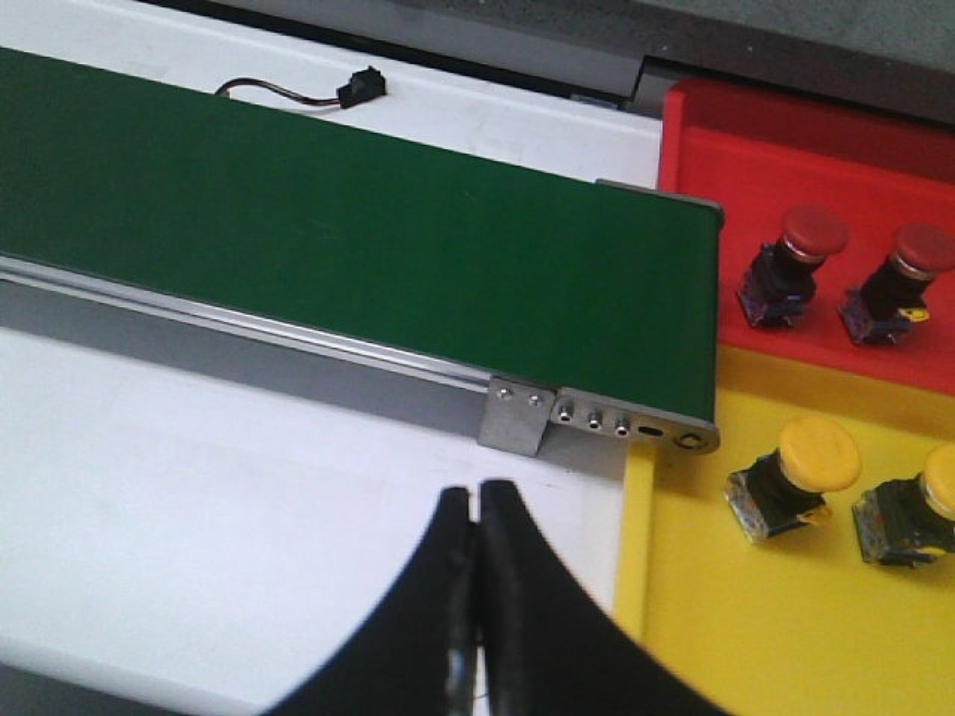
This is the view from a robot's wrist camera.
Q1. If a perception system reported the green conveyor belt near (x=330, y=224)'s side relative to the gripper in the camera view without error, which side would it report, right or left?
A. right
B. left
A1. B.

Q2. Which way should the green conveyor belt near (x=330, y=224) slide to get farther from the centre of the photo, right or left?
A. left
B. right
A2. A.

